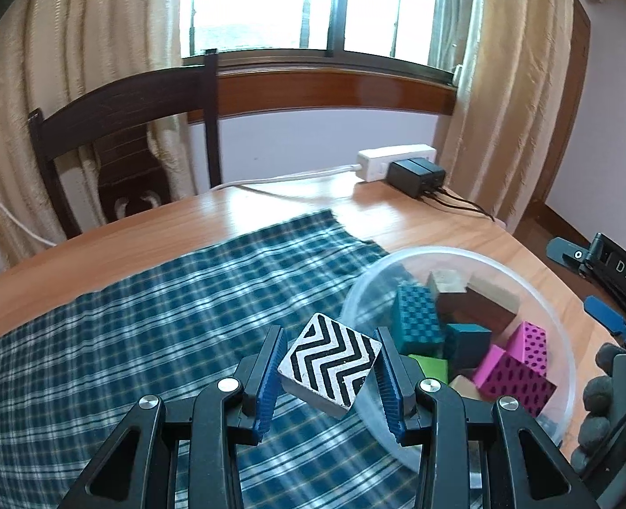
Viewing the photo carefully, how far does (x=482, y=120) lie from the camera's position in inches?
28.84

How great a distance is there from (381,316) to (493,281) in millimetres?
129

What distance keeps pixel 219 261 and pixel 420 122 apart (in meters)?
0.866

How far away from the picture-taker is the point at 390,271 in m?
0.238

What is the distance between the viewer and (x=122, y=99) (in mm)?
348

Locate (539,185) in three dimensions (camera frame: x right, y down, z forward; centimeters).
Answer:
(179.8, -57.0, 156.5)

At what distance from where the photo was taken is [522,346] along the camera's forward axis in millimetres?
167

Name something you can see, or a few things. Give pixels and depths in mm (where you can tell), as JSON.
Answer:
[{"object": "clear bowl", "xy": [562, 347]}, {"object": "plaid cloth", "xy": [150, 325], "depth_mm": 216}, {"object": "zigzag block", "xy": [329, 363], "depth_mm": 94}]

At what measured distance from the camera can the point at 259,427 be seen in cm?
6.7

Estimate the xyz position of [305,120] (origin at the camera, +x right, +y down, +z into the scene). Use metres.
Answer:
(-0.025, -0.379, 0.706)

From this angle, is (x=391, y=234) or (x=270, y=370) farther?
(x=391, y=234)

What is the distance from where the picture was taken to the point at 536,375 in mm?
122

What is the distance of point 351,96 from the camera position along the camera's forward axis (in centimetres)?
69.8

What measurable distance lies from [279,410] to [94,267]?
1.114 ft

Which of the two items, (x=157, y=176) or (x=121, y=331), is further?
(x=157, y=176)

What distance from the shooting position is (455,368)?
0.167m

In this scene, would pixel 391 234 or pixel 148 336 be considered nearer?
pixel 148 336

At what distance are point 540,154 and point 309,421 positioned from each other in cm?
151.0
